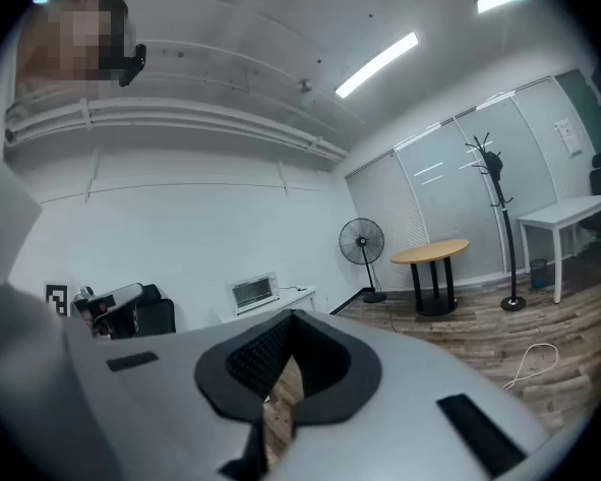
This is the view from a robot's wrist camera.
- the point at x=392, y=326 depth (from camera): 1.49 m
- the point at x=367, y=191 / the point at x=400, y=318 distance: 2.10 m
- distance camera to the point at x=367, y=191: 2.60 m
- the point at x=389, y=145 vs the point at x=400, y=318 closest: the point at x=400, y=318
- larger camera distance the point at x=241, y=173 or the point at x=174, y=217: the point at x=241, y=173
